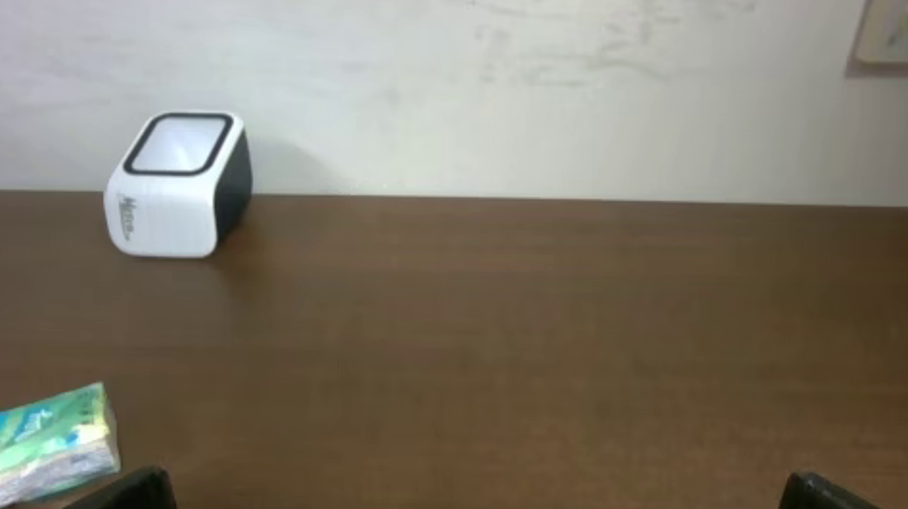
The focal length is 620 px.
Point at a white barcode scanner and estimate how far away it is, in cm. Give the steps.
Position in the image: (179, 190)
Endpoints: (108, 184), (251, 184)
Apparent size = 251 − 108 = 143 px
Physical size ≈ 11.9 cm
Distance from the camera = focal length × physical size ÷ apparent size = 620 × 11.9 ÷ 143 = 51.6 cm
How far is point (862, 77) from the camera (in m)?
0.566
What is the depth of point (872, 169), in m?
0.611
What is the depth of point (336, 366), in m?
0.391
